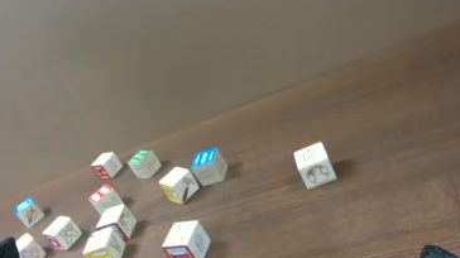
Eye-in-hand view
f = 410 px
Suppose someone rolled the yellow-faced cube seen at (104, 248) directly at the blue-faced cube seen at (209, 166). Would it head toward the right or left of the photo?
=> Right
In pixel coordinates with the origin at the top-left and y increasing downward, which has the smaller y value: the shell-and-W cube seen at (177, 184) or the cream cube seen at (186, 247)?
=> The shell-and-W cube
When the shell-and-W cube seen at (177, 184) is spotted before the yellow-faced cube seen at (104, 248) during a straight side-to-side glance across the photo, toward which side, left or right, is the glance moving?
=> Left
